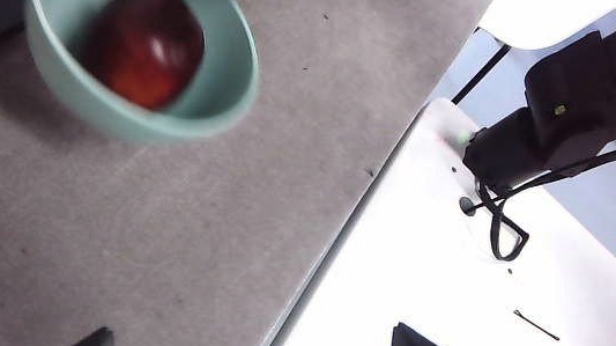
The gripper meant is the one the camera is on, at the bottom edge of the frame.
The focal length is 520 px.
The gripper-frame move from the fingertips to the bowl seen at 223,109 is 2 centimetres left, 2 centimetres up and 20 centimetres forward.
